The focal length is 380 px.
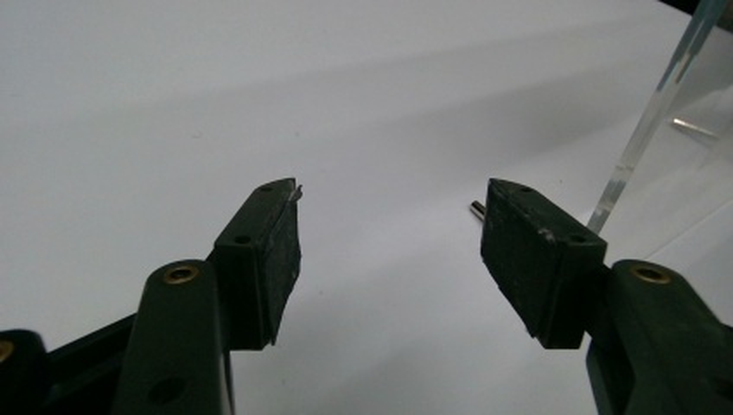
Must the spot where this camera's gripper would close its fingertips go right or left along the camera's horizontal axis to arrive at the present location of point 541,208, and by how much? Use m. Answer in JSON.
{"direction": "right", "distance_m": 0.032}

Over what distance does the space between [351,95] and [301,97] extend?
36mm

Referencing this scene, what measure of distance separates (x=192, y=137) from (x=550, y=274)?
20.3 centimetres

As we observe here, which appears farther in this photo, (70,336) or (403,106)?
(403,106)

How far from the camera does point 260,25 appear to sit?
315 mm

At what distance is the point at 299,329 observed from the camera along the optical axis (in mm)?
152

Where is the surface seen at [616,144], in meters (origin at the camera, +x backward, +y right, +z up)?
(-0.272, 0.182, 0.046)

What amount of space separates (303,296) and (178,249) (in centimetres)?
6.0

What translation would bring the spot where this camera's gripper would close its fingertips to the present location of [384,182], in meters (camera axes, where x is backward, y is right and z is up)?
(-0.102, 0.000, 0.016)

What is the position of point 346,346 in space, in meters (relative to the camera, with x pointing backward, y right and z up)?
(-0.150, -0.008, -0.055)

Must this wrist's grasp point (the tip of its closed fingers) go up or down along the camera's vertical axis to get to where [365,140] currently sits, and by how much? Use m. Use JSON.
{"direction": "up", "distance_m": 0.044}

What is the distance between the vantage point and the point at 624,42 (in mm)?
406

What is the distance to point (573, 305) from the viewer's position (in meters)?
0.08

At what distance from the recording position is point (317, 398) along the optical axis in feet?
0.45

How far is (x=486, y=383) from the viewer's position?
0.485 ft

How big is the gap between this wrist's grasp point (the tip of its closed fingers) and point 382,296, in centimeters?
6.6

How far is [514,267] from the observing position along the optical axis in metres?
0.09

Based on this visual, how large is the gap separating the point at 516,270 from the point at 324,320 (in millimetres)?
89

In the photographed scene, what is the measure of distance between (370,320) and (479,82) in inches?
8.92

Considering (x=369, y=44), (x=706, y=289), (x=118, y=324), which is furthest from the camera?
(x=369, y=44)

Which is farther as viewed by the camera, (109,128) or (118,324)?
(109,128)

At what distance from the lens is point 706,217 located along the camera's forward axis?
23.2 cm

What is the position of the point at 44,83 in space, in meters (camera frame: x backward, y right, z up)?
(-0.228, -0.198, 0.076)

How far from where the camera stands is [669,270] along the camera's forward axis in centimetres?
7.2

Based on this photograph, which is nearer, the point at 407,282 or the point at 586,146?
the point at 407,282

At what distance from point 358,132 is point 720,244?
0.732ft

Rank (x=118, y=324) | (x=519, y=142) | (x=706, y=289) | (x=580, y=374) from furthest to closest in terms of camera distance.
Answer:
(x=519, y=142) → (x=706, y=289) → (x=580, y=374) → (x=118, y=324)
